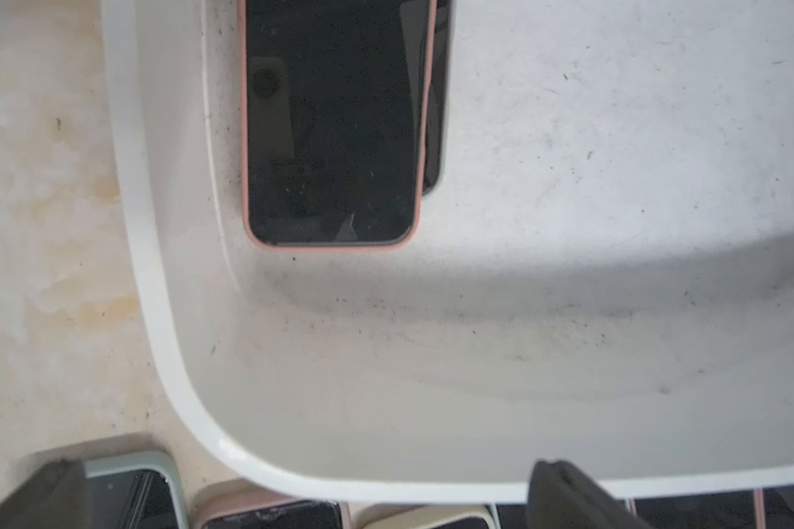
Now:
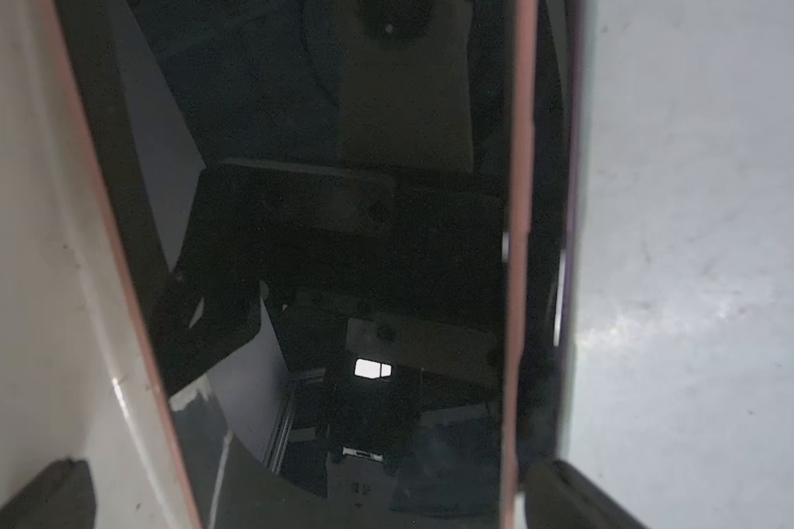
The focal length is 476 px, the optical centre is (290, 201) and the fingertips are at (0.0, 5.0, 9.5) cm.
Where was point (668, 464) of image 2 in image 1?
[487, 195]
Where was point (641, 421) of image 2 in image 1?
[474, 168]
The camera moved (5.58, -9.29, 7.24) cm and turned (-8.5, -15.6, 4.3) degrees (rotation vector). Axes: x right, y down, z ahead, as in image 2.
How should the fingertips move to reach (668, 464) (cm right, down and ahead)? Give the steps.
In image 1: (487, 195)
Lens distortion: small
With the camera's turn undone = (487, 195) rotated by (8.5, 15.6, -4.3) degrees = (664, 93)
Parallax in y = 93 − 464 = -371 px
Pixels from centre = 93 − 201 = -108 px
Depth = (focal length × move down − pixels from centre × move ahead) ÷ parallax = (476 × (-9.29) − (-108) × 7.24) ÷ (-371) = (-4422.04 − (-781.92)) ÷ (-371) = -3640.12 ÷ (-371) = 9.8 cm
Right of the camera ≈ 7.8 cm
Down from the camera ≈ 5.1 cm
From the fingertips = (right, down, depth) − fingertips = (7.8, 5.1, 9.8) − (0.0, 5.0, 9.5) = (7.8, 0.1, 0.3) cm
Between the fingers? no
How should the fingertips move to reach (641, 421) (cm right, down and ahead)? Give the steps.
In image 1: (474, 168)
Lens distortion: small
With the camera's turn undone = (474, 168) rotated by (8.5, 15.6, -4.3) degrees = (646, 62)
Parallax in y = 62 − 421 = -359 px
Pixels from centre = 62 − 201 = -139 px
Depth = (focal length × move down − pixels from centre × move ahead) ÷ parallax = (476 × (-9.29) − (-139) × 7.24) ÷ (-359) = (-4422.04 − (-1006.36)) ÷ (-359) = -3415.68 ÷ (-359) = 9.5 cm
Right of the camera ≈ 7.0 cm
Down from the camera ≈ 4.1 cm
From the fingertips = (right, down, depth) − fingertips = (7.0, 4.1, 9.5) − (0.0, 5.0, 9.5) = (7.0, -0.9, 0.0) cm
Between the fingers? no
